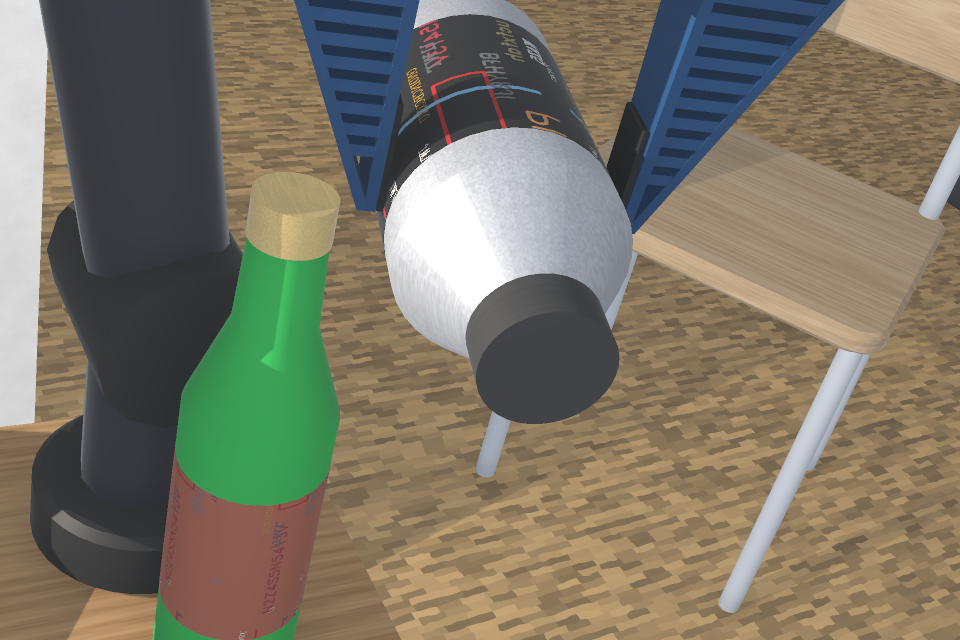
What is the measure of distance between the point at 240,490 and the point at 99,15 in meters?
0.173

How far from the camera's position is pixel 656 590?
1.657 metres

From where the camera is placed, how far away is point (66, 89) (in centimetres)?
44.1

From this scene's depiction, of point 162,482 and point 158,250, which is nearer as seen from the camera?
point 158,250

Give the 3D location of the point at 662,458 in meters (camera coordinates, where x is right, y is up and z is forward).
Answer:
(0.276, -0.210, 1.893)

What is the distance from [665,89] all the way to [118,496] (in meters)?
0.361

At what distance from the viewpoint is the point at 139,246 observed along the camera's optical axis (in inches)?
18.72

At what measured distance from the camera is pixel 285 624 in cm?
51.7

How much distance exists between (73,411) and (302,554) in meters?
1.283

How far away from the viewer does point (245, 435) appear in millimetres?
447

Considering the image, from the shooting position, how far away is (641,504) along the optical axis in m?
1.794

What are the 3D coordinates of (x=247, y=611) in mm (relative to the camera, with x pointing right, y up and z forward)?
(-92, -115, 495)

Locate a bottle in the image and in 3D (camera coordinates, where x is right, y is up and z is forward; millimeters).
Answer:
(255,433), at (-80, -41, 447)

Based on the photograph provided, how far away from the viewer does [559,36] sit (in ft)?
10.711

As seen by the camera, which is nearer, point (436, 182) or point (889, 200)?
point (436, 182)

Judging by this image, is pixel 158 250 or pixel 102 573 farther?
pixel 102 573

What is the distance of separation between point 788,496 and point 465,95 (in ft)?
4.376

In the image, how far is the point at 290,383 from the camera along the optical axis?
44.5 centimetres
